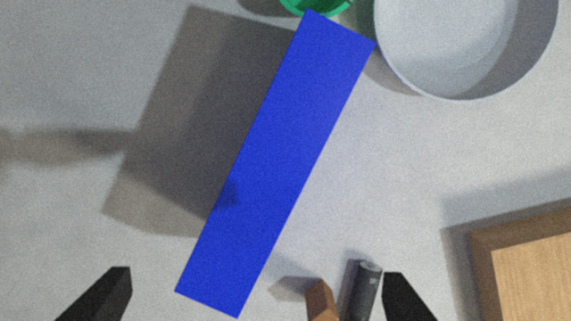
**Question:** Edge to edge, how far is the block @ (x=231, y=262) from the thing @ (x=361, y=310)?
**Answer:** 3.5 inches

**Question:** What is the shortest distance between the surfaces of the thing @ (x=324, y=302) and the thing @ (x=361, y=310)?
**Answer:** 0.6 inches

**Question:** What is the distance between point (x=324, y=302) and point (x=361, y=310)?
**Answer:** 1.7 inches

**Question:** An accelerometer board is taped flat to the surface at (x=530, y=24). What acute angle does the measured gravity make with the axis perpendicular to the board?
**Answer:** 47°

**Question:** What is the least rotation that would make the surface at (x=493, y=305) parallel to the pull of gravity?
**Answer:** 0°

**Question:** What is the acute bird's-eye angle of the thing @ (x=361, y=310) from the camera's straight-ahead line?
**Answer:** 15°

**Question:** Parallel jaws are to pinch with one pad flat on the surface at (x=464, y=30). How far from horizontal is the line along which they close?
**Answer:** 90°

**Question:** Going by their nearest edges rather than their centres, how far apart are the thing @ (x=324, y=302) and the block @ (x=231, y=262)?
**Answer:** 2.6 inches

